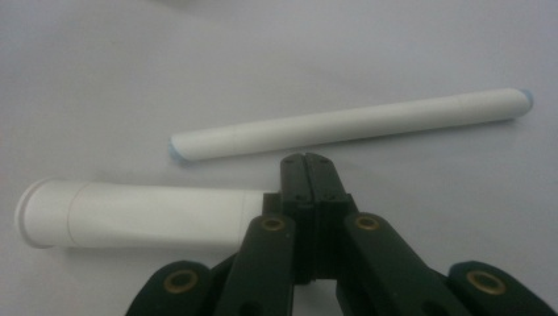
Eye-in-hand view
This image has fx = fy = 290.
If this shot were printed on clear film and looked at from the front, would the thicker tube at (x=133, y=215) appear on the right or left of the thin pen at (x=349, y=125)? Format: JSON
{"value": "left"}
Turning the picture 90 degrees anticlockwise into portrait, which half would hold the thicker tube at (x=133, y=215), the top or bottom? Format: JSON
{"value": "bottom"}
